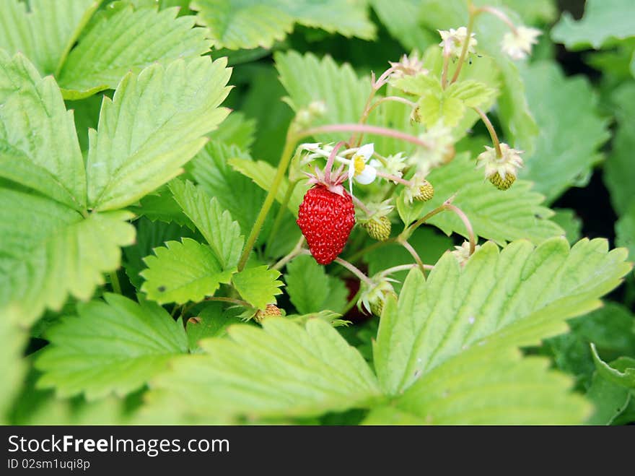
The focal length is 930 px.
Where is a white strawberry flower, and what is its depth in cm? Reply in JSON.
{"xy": [362, 166], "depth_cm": 20.3}
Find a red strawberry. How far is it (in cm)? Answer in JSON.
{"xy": [326, 222], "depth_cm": 20.2}
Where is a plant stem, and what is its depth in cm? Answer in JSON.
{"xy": [268, 199], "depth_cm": 19.7}
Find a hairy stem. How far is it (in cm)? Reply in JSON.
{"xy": [491, 131], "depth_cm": 20.4}
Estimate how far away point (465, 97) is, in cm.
20.5
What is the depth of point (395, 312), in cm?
19.6
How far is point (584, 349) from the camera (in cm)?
26.3
